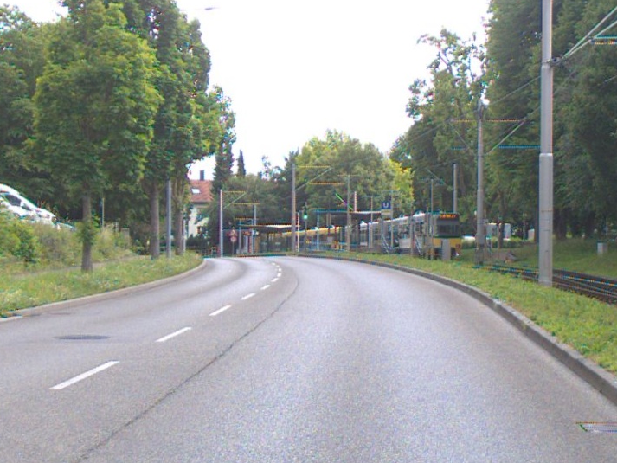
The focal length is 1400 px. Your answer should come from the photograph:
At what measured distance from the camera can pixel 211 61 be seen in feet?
214

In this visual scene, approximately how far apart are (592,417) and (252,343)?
816 cm

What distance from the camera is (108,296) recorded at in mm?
32778

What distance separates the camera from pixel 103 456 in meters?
9.56

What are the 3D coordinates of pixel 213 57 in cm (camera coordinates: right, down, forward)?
(-441, -770, 6516)

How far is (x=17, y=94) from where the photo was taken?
7978 cm

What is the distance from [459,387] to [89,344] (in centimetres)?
699

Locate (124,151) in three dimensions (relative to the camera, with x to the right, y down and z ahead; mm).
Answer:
(-4810, -2011, 36618)

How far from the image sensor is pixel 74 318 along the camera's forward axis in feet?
84.6

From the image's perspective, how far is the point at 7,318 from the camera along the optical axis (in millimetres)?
24507

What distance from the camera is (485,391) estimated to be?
13.5 meters

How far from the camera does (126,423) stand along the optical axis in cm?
1119

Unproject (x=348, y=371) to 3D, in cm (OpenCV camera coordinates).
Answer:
(44, 147, 1538)

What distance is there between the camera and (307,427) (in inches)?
430

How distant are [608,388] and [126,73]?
77.4 ft
